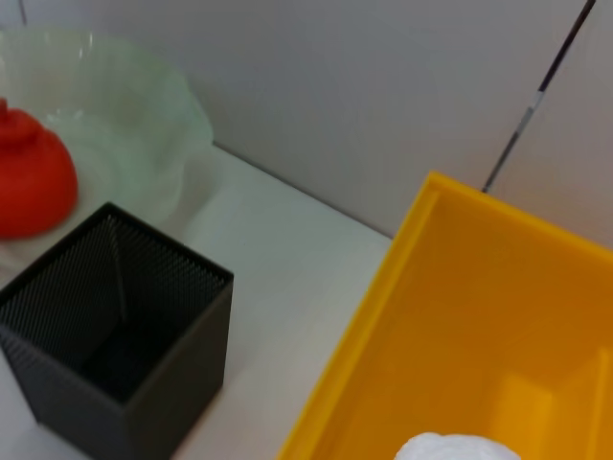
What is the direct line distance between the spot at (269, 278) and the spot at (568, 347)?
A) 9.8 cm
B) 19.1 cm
B)
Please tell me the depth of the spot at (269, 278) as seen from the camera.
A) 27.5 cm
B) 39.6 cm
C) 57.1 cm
B)
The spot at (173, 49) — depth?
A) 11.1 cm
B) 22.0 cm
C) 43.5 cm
C)
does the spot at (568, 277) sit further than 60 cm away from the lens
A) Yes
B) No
B)
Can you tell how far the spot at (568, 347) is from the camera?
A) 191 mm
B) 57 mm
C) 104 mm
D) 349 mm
D)
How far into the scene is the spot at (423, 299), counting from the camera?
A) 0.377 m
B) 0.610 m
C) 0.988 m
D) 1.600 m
A)
